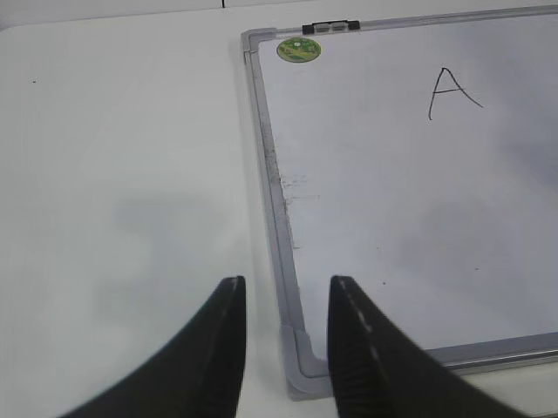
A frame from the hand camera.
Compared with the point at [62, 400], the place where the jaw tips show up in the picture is higher.
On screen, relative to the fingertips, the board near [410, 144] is higher.
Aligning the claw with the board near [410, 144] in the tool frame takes 12.9 centimetres right and 3.4 centimetres down.
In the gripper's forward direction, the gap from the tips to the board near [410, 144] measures 33.1 centimetres.
